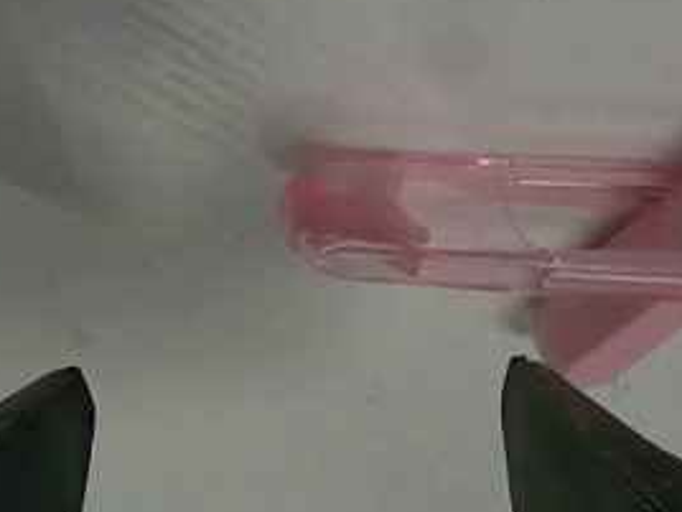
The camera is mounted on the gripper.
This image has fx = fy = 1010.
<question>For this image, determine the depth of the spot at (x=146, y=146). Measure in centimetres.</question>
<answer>Roughly 16.2 centimetres.</answer>
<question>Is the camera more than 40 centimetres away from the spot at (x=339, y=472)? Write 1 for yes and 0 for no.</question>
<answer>0</answer>
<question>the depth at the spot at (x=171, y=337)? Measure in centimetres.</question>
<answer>19.5 centimetres.</answer>
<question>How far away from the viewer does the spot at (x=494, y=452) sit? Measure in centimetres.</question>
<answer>That's 25.1 centimetres.</answer>
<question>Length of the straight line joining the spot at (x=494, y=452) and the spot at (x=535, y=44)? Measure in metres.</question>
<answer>Straight line: 0.119 metres.</answer>
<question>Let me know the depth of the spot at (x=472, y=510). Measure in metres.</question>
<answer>About 0.268 metres from the camera.</answer>
